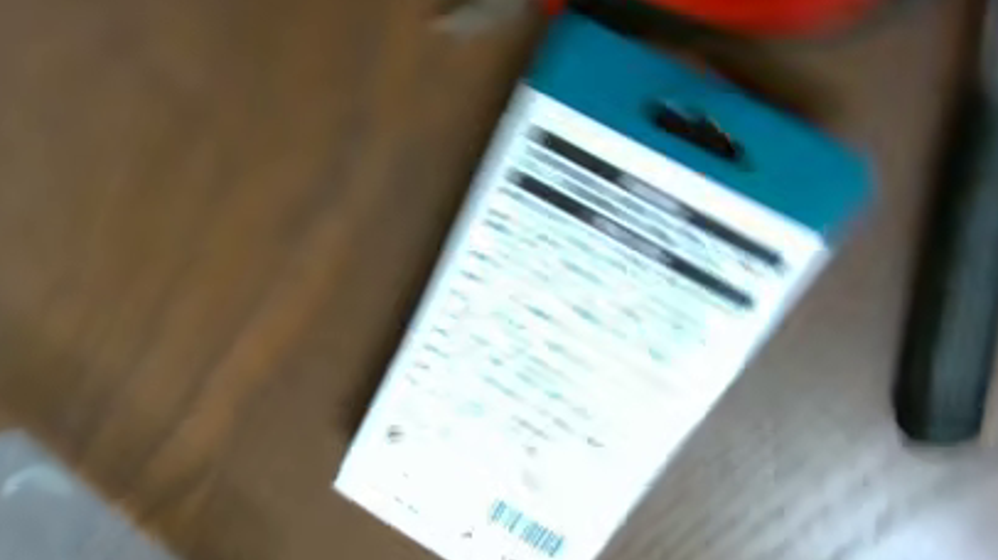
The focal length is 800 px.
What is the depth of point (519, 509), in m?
0.224
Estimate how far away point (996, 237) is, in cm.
17.0
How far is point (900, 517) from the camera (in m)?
0.206
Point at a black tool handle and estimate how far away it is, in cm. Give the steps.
Location: (967, 256)
Endpoints: (931, 441), (996, 96)
Apparent size = sqrt((996 - 931)^2 + (441 - 96)^2) = 351 px
Actual size ≈ 7.7 cm
Depth = focal length * actual size / apparent size = 800 * 7.7 / 351 = 17.5 cm
